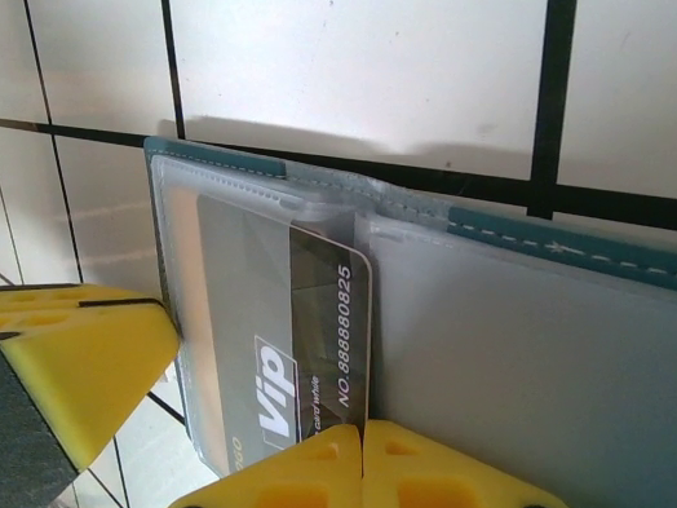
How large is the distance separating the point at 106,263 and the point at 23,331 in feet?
0.281

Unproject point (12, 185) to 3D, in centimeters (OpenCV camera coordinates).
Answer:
(-16.8, -3.5, 26.5)

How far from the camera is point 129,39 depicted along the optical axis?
14.5 cm

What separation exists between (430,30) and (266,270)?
52mm

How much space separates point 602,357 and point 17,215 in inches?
11.58

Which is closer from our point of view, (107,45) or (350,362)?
(350,362)

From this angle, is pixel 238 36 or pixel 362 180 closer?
pixel 362 180

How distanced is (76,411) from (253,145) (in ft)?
0.241

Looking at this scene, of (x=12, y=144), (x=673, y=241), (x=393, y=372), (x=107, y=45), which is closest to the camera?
(x=673, y=241)

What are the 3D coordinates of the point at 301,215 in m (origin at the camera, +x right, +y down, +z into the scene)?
(-0.006, -0.007, 0.089)

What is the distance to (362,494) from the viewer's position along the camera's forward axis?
65 mm

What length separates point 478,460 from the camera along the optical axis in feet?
0.237

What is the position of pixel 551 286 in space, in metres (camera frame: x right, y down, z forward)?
(0.027, 0.004, 0.063)

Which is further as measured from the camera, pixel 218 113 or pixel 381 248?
pixel 218 113

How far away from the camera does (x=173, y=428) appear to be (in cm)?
19.6

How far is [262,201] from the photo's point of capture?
9.7 centimetres

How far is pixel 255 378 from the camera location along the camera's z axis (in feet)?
0.379

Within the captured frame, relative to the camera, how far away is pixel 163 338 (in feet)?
0.454

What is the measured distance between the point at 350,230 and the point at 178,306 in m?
0.075

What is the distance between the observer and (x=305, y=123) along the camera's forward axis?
104 millimetres

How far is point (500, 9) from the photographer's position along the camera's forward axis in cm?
7.1

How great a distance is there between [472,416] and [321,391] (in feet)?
0.103

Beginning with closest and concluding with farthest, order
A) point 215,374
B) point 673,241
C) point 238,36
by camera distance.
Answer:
point 673,241
point 238,36
point 215,374
